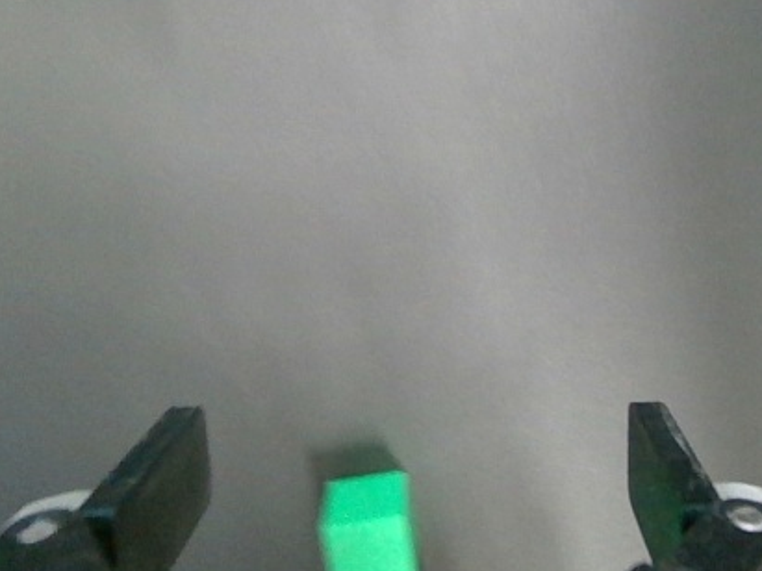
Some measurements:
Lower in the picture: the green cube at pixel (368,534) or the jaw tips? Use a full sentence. In the picture, the green cube at pixel (368,534) appears lower than the jaw tips.
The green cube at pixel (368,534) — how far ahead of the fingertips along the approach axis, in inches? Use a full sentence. The approach depth from the fingertips to the green cube at pixel (368,534) is about 5.0in.
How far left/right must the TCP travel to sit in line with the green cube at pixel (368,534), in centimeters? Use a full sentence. The side offset from the fingertips to the green cube at pixel (368,534) works out to 3.1cm to the left.
